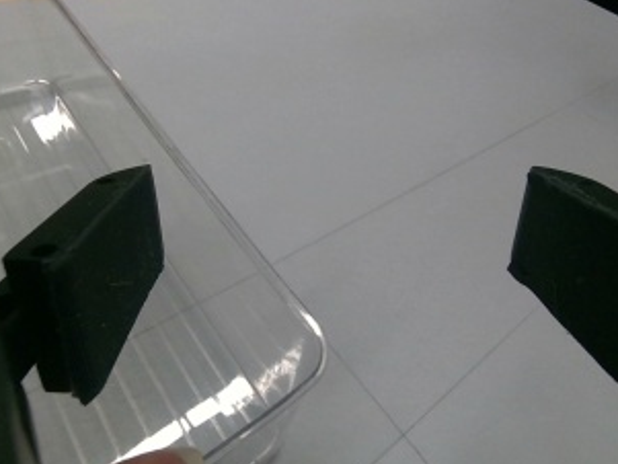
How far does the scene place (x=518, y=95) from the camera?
357 millimetres

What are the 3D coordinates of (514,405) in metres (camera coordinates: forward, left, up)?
(0.184, -0.085, -0.072)

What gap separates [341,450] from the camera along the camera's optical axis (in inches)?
6.31

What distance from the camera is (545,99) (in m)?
0.362

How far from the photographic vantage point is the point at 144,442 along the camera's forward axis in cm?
14.9

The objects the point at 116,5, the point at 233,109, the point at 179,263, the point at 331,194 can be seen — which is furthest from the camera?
the point at 116,5

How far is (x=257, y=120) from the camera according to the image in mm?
278

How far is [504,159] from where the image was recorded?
297 mm

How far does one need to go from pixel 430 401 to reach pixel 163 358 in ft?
0.348

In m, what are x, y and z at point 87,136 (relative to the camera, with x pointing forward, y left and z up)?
(0.245, 0.122, 0.053)

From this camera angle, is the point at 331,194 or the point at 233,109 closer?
the point at 331,194

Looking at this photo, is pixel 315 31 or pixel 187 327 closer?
pixel 187 327

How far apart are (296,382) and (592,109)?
13.55 inches

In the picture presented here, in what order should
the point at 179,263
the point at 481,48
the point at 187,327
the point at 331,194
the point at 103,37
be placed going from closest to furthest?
the point at 187,327 → the point at 179,263 → the point at 331,194 → the point at 103,37 → the point at 481,48

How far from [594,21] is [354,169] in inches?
17.08

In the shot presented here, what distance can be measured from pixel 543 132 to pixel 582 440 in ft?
0.744

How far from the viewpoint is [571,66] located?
0.412m

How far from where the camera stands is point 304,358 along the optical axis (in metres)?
0.181

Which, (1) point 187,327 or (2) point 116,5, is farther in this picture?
(2) point 116,5

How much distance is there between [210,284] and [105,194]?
0.115 m

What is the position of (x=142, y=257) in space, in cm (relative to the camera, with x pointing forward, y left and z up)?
(9.4, 3.5, -0.5)

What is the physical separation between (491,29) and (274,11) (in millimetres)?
217

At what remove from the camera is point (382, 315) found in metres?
0.201
